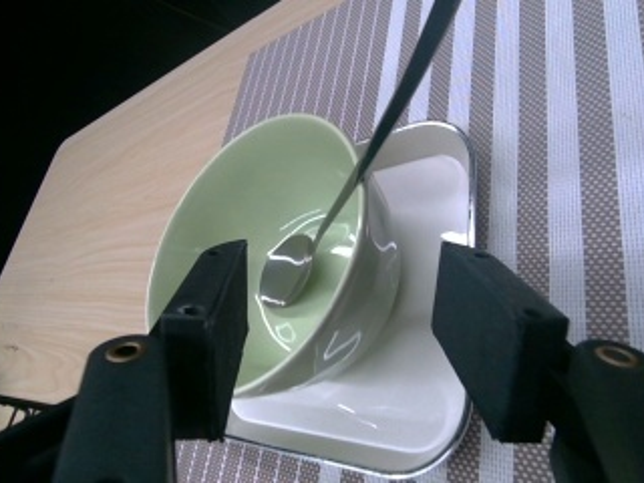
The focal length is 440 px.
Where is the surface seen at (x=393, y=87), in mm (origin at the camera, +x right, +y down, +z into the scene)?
(41, -90, 259)

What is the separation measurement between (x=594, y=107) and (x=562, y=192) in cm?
3.9

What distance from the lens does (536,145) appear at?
19.0 centimetres

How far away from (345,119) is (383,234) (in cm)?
14.1

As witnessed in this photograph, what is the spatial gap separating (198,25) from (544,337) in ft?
5.843

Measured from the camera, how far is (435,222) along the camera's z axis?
20.1 cm

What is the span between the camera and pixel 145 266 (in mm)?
361

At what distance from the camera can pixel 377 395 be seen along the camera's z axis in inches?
7.30

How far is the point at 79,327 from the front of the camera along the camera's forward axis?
0.397 meters

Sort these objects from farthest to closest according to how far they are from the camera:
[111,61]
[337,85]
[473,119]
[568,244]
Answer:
[111,61], [337,85], [473,119], [568,244]

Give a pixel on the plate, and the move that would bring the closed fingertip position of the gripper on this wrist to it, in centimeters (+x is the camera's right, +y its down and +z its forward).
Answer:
(417,385), offset (3.5, 4.9, 6.4)

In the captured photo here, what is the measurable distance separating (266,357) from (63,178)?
0.565 metres

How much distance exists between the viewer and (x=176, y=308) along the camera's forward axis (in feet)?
0.241

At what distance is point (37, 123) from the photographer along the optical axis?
1238mm

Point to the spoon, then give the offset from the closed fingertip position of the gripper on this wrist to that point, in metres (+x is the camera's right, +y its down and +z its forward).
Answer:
(290, 274), offset (-0.018, 0.008, 0.101)

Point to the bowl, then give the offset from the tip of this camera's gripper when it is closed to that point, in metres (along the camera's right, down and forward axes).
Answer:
(226,224), offset (-0.053, -0.017, 0.113)

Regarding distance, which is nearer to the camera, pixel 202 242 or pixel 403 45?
pixel 202 242

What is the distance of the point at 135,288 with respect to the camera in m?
0.356

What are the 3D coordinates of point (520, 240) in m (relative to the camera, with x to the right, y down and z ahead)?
(0.078, 0.000, 0.177)

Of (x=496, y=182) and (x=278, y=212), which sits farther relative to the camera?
(x=278, y=212)
